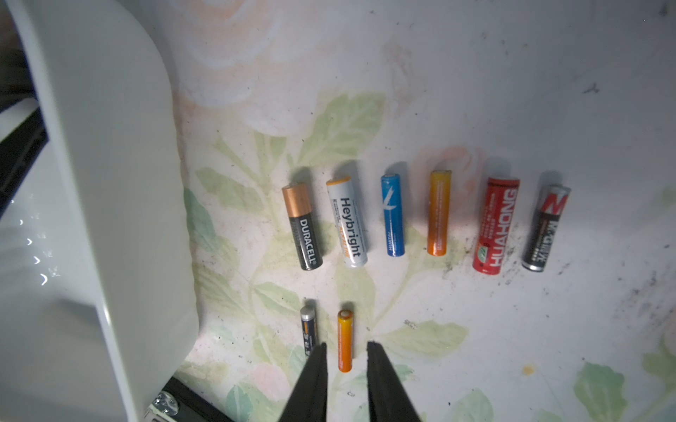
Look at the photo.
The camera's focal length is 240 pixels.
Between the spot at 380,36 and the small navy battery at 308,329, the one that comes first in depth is the spot at 380,36.
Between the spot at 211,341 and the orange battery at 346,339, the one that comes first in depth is the orange battery at 346,339.
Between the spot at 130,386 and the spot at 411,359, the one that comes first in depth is the spot at 130,386.
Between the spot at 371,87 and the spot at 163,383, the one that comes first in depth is the spot at 371,87.
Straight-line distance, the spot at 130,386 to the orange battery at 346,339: twelve centimetres.
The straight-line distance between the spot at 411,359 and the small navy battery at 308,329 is eight centimetres.
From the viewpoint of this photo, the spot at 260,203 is fifteen centimetres away.
